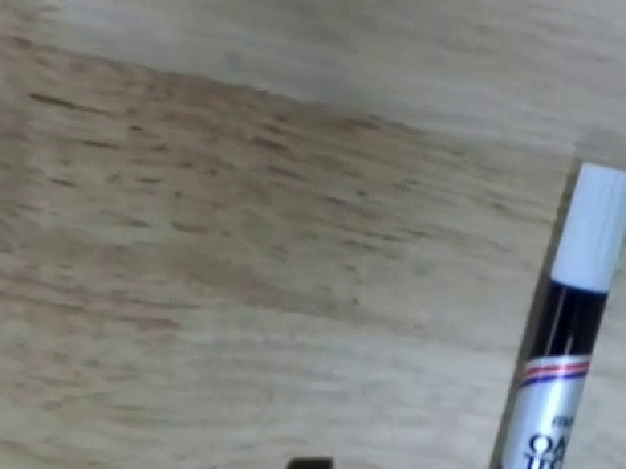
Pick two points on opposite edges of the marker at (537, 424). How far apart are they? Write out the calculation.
True size ≈ 1.6 cm
Edge pixels: (507, 415), (571, 434)
Apparent size = √((571 - 507)² + (434 - 415)²) = 67 px
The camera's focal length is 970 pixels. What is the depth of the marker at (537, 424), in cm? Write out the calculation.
Depth = focal length · true size / apparent size = 970 · 1.6 / 67 = 23.2 cm
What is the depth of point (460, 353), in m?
0.251
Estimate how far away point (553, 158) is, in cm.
23.7
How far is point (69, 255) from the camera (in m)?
0.246
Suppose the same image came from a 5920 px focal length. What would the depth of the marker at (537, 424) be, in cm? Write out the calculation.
Depth = focal length · true size / apparent size = 5920 · 1.6 / 67 = 141.4 cm
